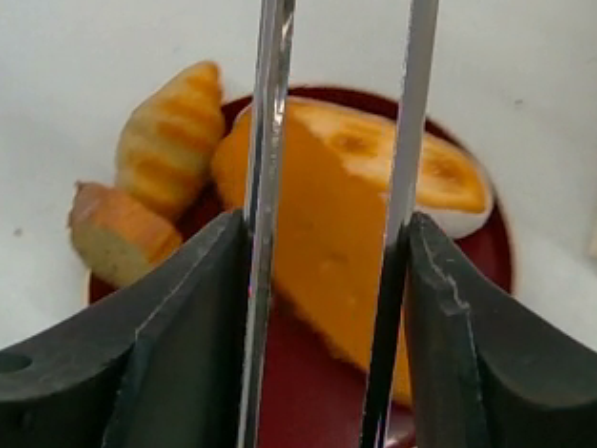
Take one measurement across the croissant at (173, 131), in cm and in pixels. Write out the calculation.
True span ≈ 6.2 cm
Opposite edges: (136, 109), (211, 154)
Span in the image = √((211 − 136)² + (154 − 109)²) = 87 px
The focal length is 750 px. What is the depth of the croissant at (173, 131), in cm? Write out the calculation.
Depth = focal length × true span ÷ span in the image = 750 × 6.2 ÷ 87 = 53.4 cm
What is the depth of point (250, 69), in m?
0.654
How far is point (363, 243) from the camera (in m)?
0.495
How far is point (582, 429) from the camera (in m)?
0.045
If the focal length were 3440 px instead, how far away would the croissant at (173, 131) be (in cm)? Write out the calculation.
Depth = focal length × true span ÷ span in the image = 3440 × 6.2 ÷ 87 = 245.1 cm
